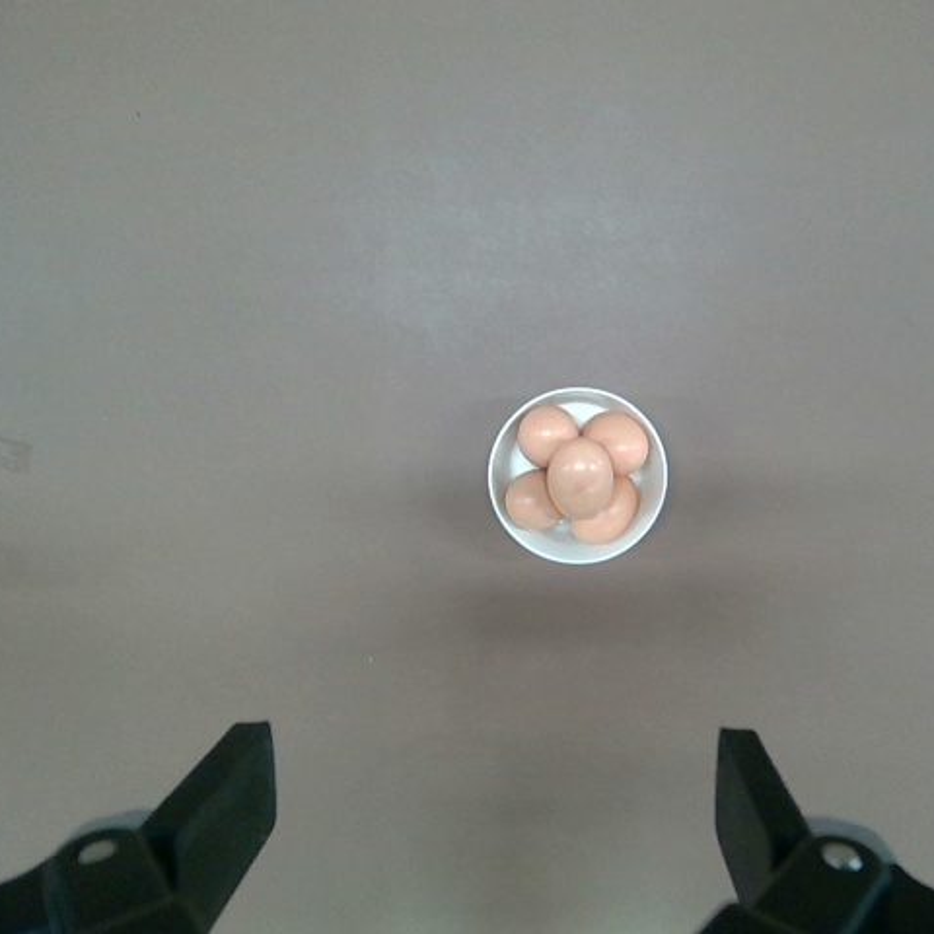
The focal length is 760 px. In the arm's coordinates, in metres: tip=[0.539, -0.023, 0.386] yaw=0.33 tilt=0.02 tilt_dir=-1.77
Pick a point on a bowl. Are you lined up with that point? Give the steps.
Bowl: pixel (582, 403)
Spot straight below the gripper: (536, 490)
Gap right in the picture ≈ 0.033 m
Gap up in the picture ≈ 0.056 m
Picture right, in the arm's axes = (cos(yaw), sin(yaw)) = (cos(0.33), sin(0.33)) = (0.946, 0.324)
Picture up, in the arm's axes = (-sin(yaw), cos(yaw)) = (-0.324, 0.946)
Move = gap right × picture right + gap up × picture up = 0.033 × (0.946, 0.324) + 0.056 × (-0.324, 0.946) = (0.013, 0.064) m
New position = tip + move = (0.539, -0.023) + (0.013, 0.064) = (0.552, 0.041) m
Length of the move = √(0.013² + 0.064²) = 0.065 m
Lined up (within 0.02 m)? 0.065 ≥ 0.02, so no
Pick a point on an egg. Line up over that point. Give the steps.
Egg: pixel (578, 471)
Spot straight below the gripper: (536, 490)
Gap right in the picture ≈ 0.028 m
Gap up in the picture ≈ 0.016 m
Picture right, in the arm's axes = (cos(yaw), sin(yaw)) = (cos(0.33), sin(0.33)) = (0.946, 0.324)
Picture up, in the arm's axes = (-sin(yaw), cos(yaw)) = (-0.324, 0.946)
Move = gap right × picture right + gap up × picture up = 0.028 × (0.946, 0.324) + 0.016 × (-0.324, 0.946) = (0.021, 0.024) m
New position = tip + move = (0.539, -0.023) + (0.021, 0.024) = (0.560, 0.001) m
Length of the move = √(0.021² + 0.024²) = 0.032 m
Lined up already (within 0.02 m)? 0.032 ≥ 0.02, so no
